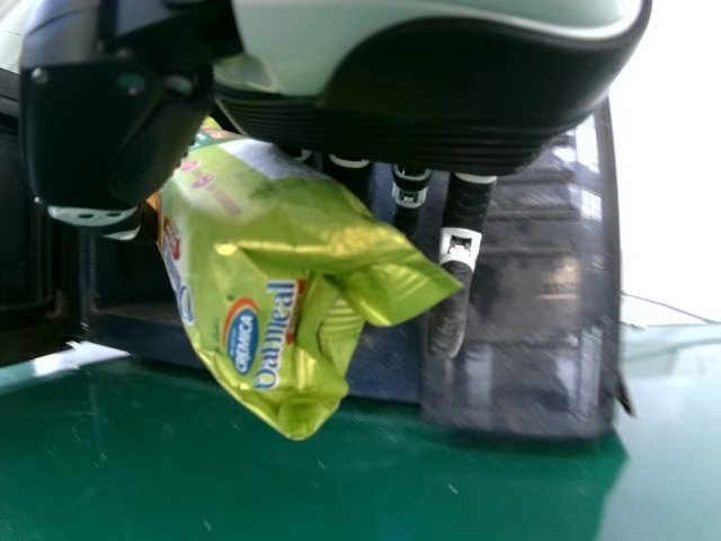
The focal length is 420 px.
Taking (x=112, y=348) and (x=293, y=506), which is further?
(x=112, y=348)

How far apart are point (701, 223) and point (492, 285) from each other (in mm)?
474

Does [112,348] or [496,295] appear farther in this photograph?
[112,348]

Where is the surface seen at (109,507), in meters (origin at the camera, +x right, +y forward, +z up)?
(-0.107, 0.122, -0.092)

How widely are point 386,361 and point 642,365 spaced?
23.4cm

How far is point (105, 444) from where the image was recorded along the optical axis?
168mm

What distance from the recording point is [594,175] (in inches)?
6.94

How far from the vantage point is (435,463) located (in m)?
0.178

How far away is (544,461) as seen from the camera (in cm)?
17.6

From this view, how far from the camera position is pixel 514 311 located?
18.4 cm

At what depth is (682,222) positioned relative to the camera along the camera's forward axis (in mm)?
486

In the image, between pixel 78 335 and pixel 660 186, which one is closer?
pixel 78 335

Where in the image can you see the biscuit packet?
(269,271)

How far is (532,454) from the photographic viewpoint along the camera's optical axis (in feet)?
0.600

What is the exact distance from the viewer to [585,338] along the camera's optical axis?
174mm

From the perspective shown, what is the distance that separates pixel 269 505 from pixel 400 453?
0.069m

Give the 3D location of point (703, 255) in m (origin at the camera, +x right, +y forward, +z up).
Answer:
(0.421, 0.479, 0.013)

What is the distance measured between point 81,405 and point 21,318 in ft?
0.290
